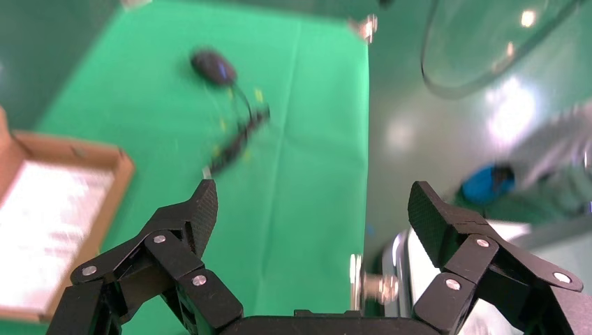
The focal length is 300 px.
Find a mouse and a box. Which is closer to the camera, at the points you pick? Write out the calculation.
Mouse: pixel (210, 64), depth: about 61.0 cm
Box: pixel (64, 174), depth: about 48.1 cm
Depths: 48.1 < 61.0
Closer: box
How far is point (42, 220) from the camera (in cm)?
44.0
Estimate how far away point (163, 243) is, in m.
0.103
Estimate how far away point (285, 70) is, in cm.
65.2
